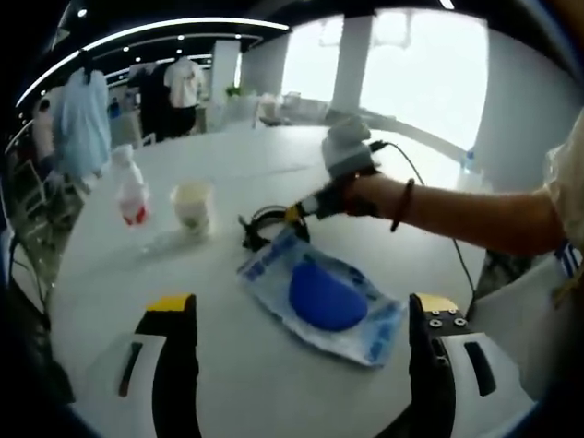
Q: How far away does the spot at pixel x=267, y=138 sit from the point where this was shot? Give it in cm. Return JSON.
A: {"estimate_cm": 84.5}
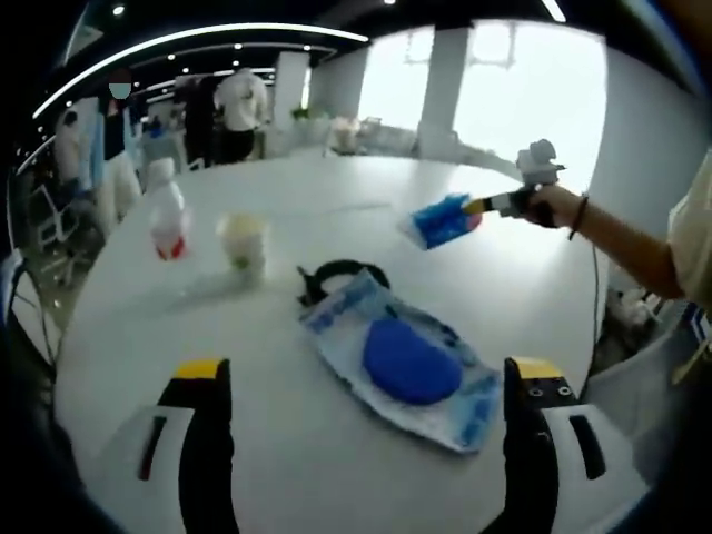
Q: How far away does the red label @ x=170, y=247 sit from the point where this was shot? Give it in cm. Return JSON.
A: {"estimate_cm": 19.9}
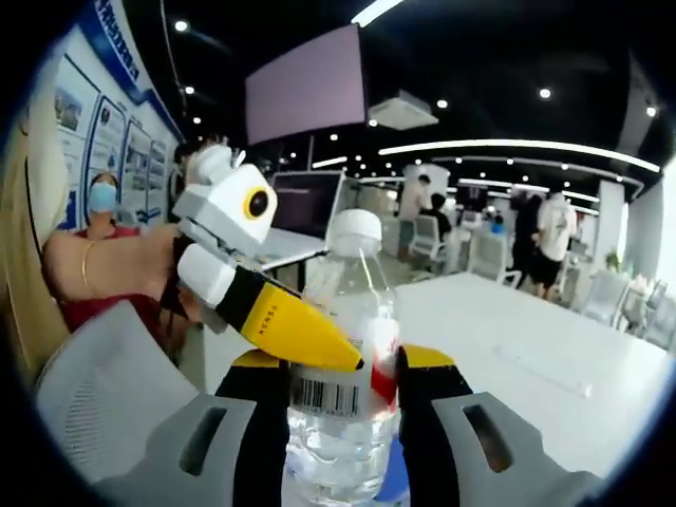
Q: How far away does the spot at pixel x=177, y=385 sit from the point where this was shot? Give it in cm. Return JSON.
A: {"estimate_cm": 20.5}
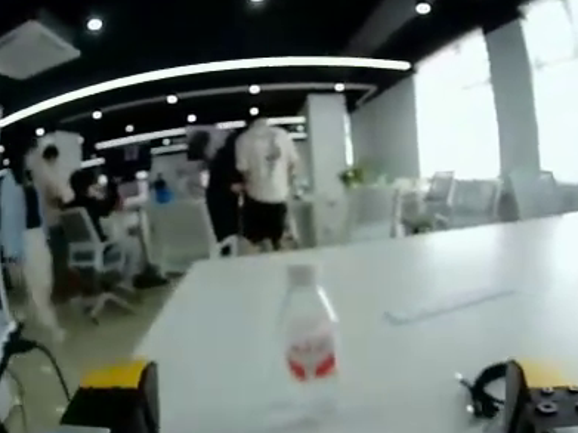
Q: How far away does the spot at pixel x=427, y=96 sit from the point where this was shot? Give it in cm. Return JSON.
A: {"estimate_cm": 391.7}
